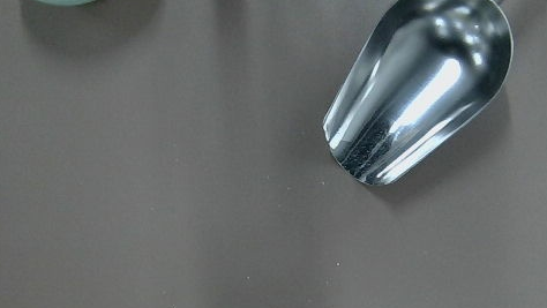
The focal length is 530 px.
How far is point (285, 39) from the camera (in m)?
0.43
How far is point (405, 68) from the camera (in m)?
0.39
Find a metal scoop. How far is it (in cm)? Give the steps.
Position in the image: (433, 64)
Edge pixels: (390, 8), (485, 104)
Size in pixels = sqrt((485 - 390)**2 + (104 - 8)**2) = 135 px
Physical size ~ 9.6 cm
Distance from the camera = focal length * physical size / size in pixels = 530 * 9.6 / 135 = 37.7 cm
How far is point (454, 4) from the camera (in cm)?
37.3
